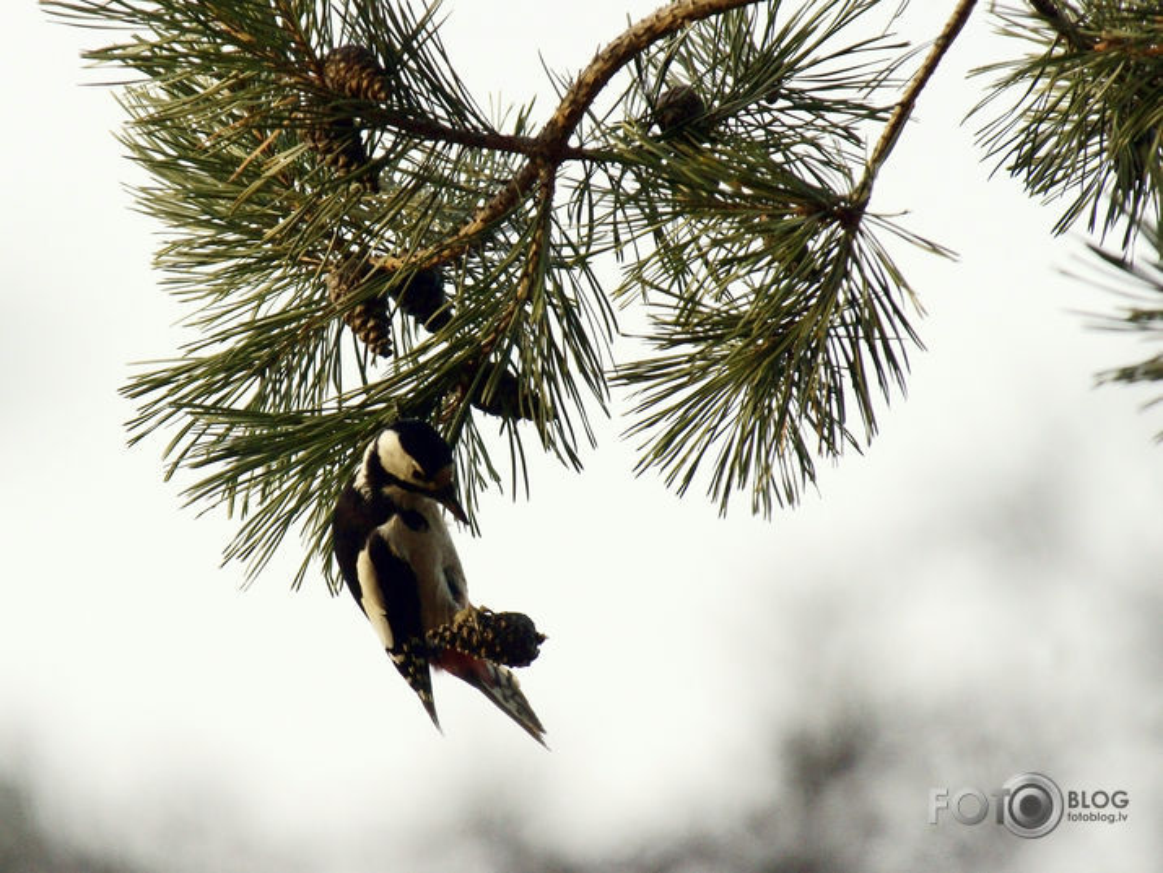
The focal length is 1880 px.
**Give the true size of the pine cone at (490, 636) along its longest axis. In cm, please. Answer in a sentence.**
The estimate for the length of the pine cone at (490, 636) is 4.7 cm.

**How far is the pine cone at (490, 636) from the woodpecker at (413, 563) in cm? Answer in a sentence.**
The real-world distance between the pine cone at (490, 636) and the woodpecker at (413, 563) is approximately 9.9 cm.

